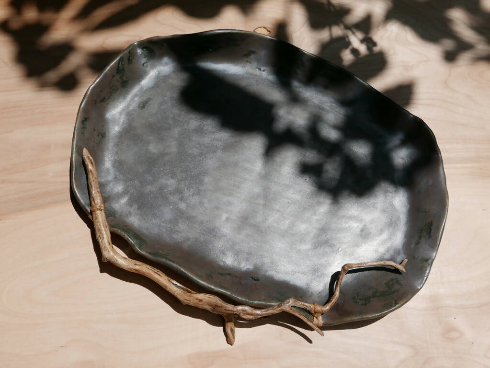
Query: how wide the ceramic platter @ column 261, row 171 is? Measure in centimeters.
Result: 24.2 centimetres
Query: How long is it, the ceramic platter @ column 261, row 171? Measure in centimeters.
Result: 36.0 centimetres
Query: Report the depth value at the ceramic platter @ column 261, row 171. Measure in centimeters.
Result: 72.0 centimetres
